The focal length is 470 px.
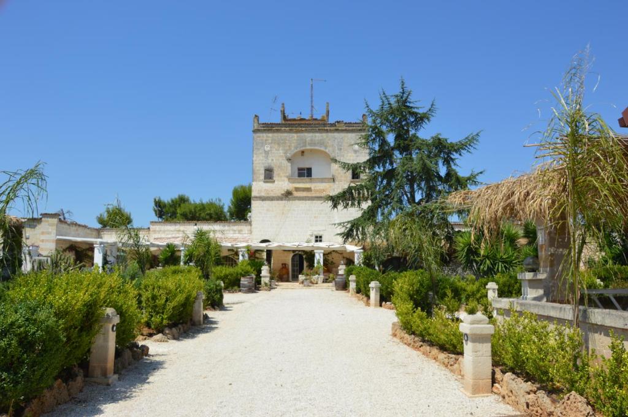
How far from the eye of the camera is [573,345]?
15.1 ft

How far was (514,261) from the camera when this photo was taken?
17.0 metres

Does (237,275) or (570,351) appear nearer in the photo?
(570,351)

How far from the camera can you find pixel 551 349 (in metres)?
4.74

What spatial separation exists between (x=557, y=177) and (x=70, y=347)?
568cm

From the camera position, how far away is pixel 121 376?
6.25 m

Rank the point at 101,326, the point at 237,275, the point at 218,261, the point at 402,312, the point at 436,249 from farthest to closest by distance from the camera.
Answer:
the point at 218,261 → the point at 237,275 → the point at 436,249 → the point at 402,312 → the point at 101,326

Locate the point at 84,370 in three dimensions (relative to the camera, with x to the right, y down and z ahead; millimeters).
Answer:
(-2868, 2035, 5910)

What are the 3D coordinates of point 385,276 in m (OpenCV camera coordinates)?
(2.47, 2.35, 16.30)

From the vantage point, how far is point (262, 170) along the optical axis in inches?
1255

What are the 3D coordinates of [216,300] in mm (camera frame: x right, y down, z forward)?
(-2992, 2814, 14438)

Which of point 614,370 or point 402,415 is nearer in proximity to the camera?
point 614,370

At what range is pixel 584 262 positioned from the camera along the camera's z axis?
16.4 ft

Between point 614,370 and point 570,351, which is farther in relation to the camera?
point 570,351

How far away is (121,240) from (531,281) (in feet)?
39.5

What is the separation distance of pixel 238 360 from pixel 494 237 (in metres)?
4.45

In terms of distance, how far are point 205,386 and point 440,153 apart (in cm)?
1811

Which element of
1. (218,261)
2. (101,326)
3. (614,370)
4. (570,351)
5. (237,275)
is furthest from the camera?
(218,261)

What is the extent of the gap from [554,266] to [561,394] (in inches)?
105

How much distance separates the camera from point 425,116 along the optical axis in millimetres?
22688

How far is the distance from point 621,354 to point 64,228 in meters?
28.9

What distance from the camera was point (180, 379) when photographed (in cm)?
633

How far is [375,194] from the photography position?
888 inches
